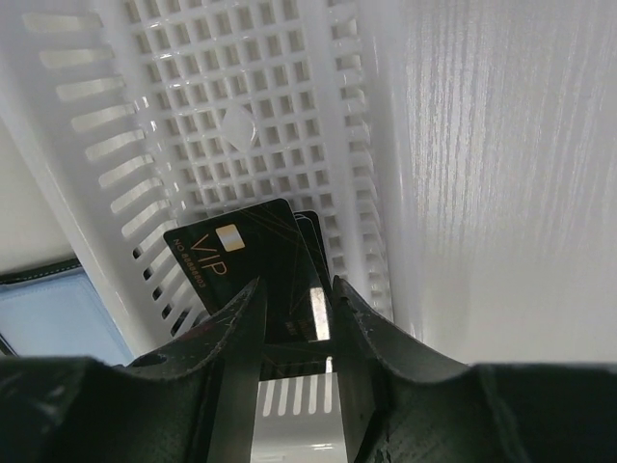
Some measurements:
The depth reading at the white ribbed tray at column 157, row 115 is 0.139m.
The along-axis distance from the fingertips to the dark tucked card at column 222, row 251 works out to 0.013m.
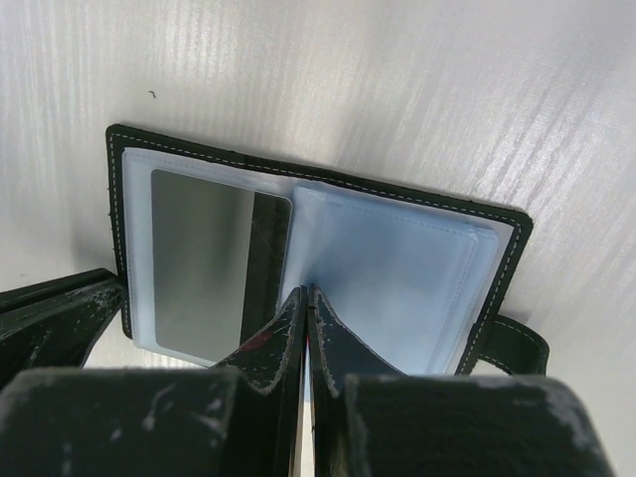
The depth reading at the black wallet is 0.145m.
